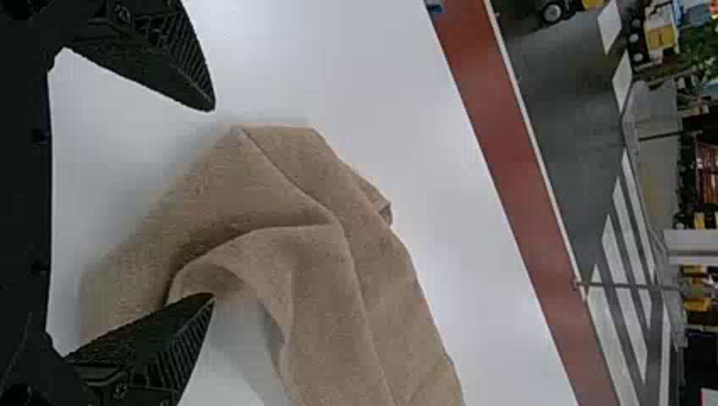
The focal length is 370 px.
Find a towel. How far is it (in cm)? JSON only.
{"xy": [265, 227], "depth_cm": 27.8}
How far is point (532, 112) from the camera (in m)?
2.991
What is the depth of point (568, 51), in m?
3.978
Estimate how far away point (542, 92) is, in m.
3.231
